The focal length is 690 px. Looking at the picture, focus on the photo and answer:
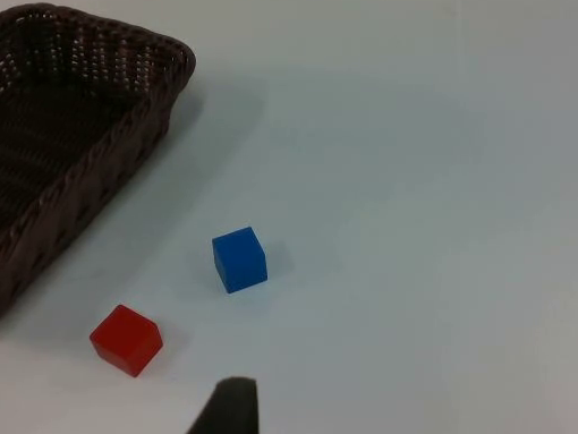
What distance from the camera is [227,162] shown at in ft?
1.834

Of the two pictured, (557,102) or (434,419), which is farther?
(557,102)

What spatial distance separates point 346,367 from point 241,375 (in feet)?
0.215

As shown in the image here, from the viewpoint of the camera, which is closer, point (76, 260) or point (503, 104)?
point (76, 260)

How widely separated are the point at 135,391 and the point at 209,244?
0.403 feet

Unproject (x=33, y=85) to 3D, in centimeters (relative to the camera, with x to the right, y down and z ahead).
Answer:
(-22.0, -11.3, 60.2)

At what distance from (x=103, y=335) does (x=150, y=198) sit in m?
0.142

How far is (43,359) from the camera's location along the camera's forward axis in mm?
442

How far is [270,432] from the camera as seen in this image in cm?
40.5

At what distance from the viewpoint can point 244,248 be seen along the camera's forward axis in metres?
0.460

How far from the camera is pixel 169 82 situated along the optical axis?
50.9 centimetres

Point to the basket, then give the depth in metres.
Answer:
(40, 139), 0.560 metres

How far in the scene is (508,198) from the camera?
52.4 centimetres

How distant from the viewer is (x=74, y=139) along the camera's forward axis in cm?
55.9

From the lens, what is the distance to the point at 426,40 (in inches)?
25.98

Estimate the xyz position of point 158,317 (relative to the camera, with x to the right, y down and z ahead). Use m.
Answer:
(-0.088, 0.068, 0.461)

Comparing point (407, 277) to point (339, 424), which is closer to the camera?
point (339, 424)

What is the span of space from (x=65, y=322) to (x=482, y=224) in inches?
11.86
